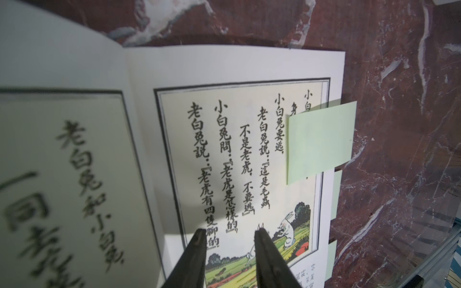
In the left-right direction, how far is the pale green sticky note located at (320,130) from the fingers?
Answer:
Around 7.4 cm to the right.
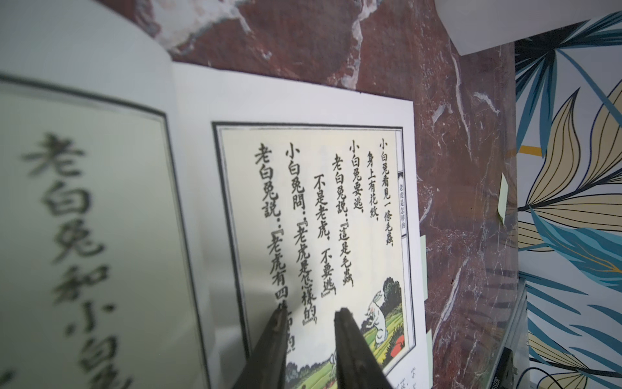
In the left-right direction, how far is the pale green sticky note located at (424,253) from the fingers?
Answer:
Around 10.0 cm to the right.
